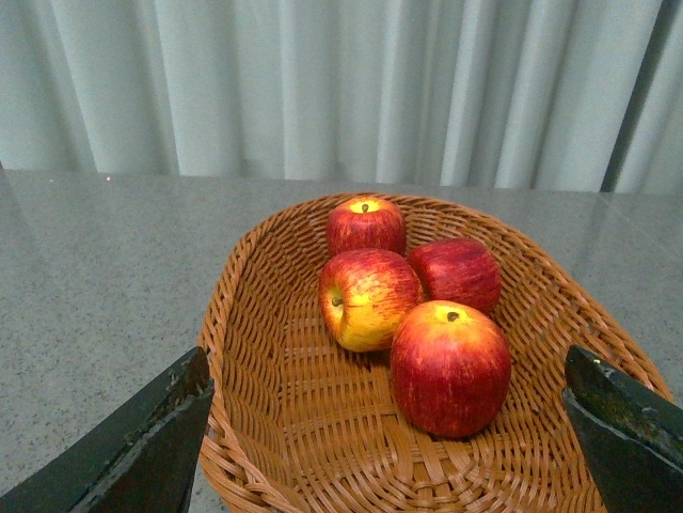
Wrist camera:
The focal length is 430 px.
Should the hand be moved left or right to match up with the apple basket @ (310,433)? left
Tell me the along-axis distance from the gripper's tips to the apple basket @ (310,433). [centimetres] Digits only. 8.4
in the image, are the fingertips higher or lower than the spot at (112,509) higher
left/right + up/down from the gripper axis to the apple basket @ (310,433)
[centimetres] 2.7 to the left, 13.7 down
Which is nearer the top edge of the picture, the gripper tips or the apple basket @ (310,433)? the gripper tips
